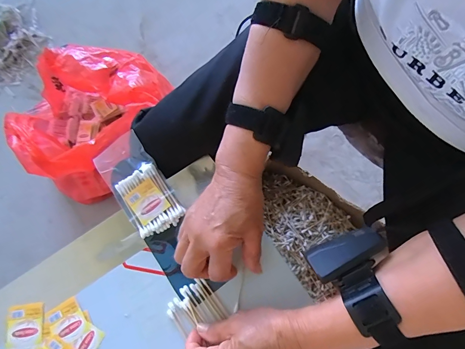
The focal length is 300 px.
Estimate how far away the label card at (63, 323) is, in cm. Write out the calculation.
Opposite edges: (71, 296), (71, 345)
Real size ≈ 5.6 cm
Size in the image = 345 - 296 = 49 px
Distance = focal length · real size / size in the image = 300 · 5.6 / 49 = 34.3 cm
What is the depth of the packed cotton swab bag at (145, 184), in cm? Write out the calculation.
Opposite edges: (112, 143), (167, 229)
Real size ≈ 12.5 cm
Size in the image = √((167 - 112)² + (229 - 143)²) = 102 px
Distance = focal length · real size / size in the image = 300 · 12.5 / 102 = 36.8 cm
